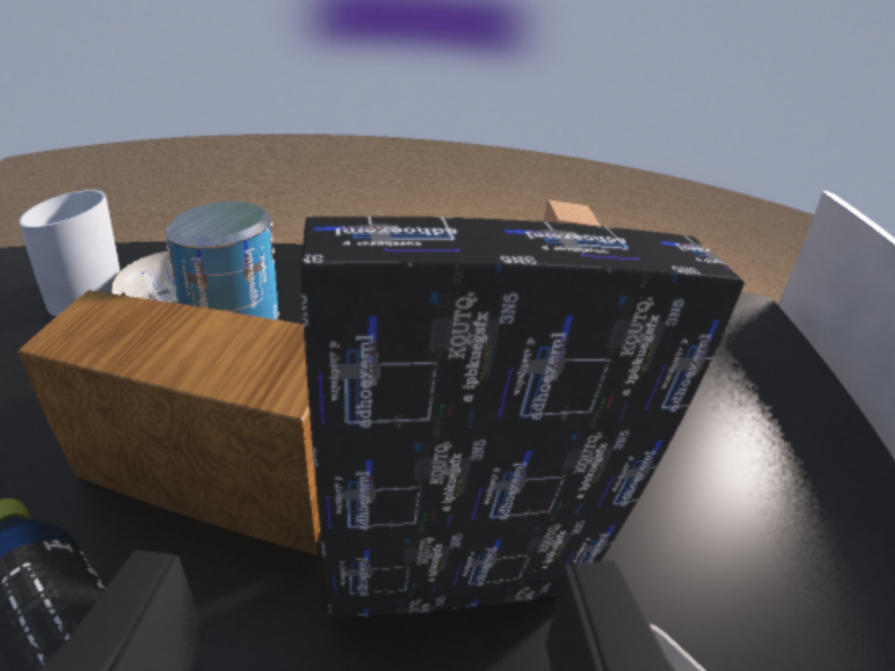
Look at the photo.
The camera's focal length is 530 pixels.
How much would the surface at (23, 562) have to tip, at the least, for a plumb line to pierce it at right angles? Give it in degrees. About 10°
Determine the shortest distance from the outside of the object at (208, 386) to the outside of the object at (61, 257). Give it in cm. About 15.7 cm
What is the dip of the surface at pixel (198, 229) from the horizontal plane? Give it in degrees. About 1°
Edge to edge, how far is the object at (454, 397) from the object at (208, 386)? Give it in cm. About 0.8 cm
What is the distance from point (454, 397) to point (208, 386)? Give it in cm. About 11.5 cm
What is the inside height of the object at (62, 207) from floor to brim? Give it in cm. About 8.8 cm
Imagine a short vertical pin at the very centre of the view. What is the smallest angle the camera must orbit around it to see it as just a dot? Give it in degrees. About 56°
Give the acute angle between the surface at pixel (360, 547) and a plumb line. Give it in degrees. About 0°
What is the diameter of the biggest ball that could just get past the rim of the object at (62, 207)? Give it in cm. About 8.0 cm
